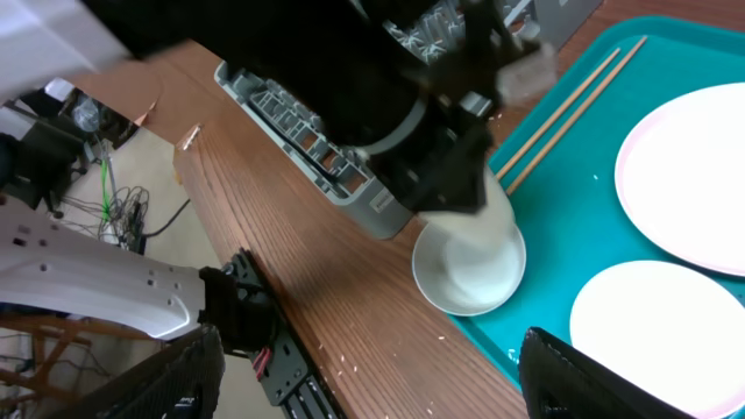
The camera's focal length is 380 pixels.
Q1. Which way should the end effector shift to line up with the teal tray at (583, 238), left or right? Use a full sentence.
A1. To center on the teal tray, the arm must translate right.

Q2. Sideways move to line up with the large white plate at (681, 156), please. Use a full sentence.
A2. In the left-right direction, the large white plate at (681, 156) is displaced from the claw by 30.5 cm to the right.

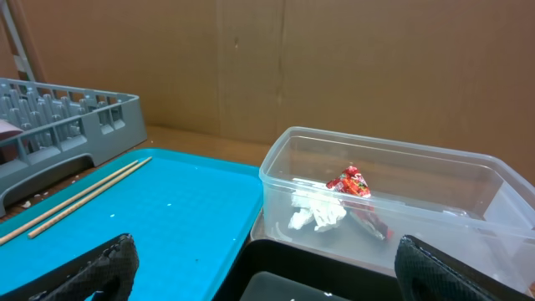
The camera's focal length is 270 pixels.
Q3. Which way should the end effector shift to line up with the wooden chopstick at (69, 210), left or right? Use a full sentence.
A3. To center on the wooden chopstick at (69, 210), the arm must translate left.

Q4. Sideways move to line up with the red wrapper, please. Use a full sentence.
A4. In the left-right direction, the red wrapper is displaced from the claw by 12.9 cm to the right.

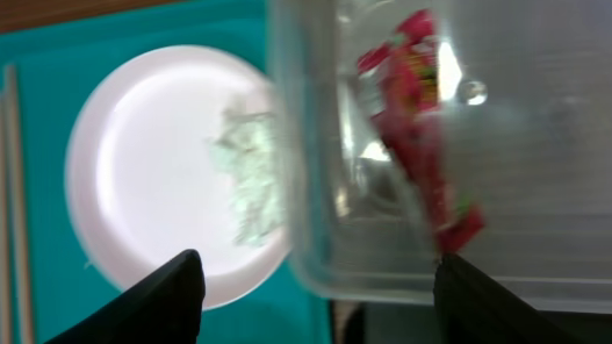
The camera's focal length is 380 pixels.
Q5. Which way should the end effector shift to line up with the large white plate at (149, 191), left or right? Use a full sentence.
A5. To center on the large white plate, the arm must translate left.

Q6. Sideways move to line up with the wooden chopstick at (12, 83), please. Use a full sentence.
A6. In the left-right direction, the wooden chopstick at (12, 83) is displaced from the claw by 25.9 cm to the left.

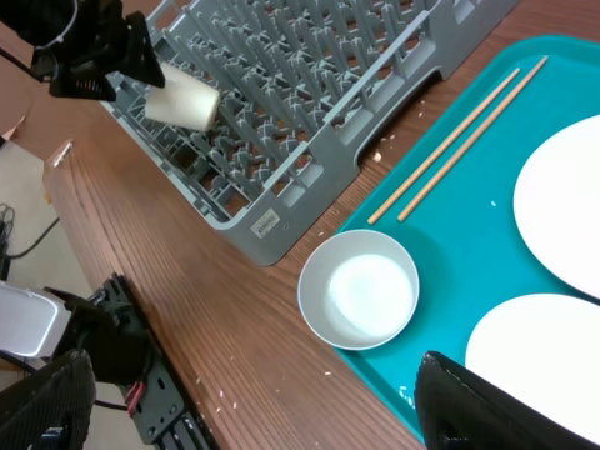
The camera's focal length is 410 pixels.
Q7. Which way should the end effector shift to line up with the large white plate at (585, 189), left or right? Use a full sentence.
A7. To center on the large white plate at (585, 189), the arm must translate right.

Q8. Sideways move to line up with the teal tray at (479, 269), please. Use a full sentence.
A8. In the left-right direction, the teal tray is displaced from the claw by 21.7 cm to the right.

